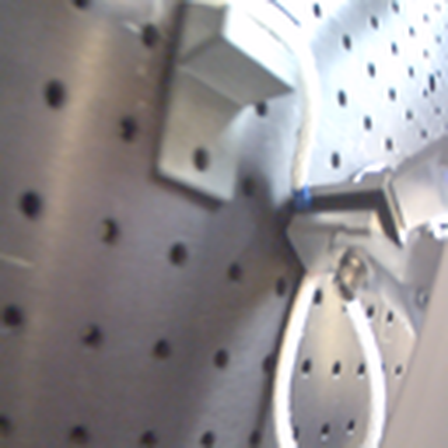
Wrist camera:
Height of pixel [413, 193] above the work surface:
2 inches.
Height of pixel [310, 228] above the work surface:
1 inch.
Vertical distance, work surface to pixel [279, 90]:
1 inch.
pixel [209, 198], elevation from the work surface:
0 inches.
